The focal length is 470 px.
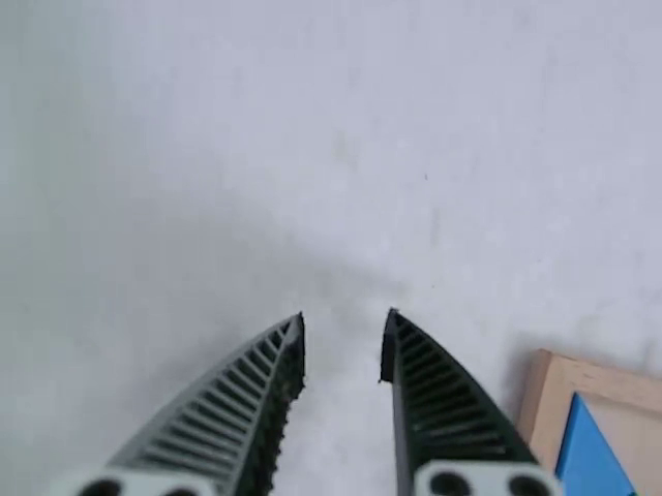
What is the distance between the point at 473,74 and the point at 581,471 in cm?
11.5

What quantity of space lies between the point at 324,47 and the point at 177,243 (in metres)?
0.072

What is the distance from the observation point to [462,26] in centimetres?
13.9

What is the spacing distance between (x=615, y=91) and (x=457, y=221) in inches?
2.44

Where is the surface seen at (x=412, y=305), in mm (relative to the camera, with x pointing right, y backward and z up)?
(27, -140, -19)

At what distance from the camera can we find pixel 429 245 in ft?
0.461

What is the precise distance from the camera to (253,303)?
0.139 metres

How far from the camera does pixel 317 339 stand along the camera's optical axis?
13.9 cm

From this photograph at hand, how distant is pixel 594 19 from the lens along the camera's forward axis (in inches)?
5.55

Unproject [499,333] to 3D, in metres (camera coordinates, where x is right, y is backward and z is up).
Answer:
(0.054, -0.142, -0.027)

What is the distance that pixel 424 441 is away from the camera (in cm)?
8.5

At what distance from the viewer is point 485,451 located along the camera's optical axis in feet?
0.269

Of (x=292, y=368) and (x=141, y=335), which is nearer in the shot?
(x=292, y=368)

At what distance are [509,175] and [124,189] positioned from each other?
113mm

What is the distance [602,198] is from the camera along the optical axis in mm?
143

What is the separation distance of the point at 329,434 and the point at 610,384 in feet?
0.259

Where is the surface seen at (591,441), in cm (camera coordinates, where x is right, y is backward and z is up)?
(7.3, -12.8, -5.4)

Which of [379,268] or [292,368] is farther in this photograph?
[379,268]

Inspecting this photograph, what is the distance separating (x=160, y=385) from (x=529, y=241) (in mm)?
117

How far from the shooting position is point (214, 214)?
138 millimetres

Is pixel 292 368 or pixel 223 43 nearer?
pixel 292 368
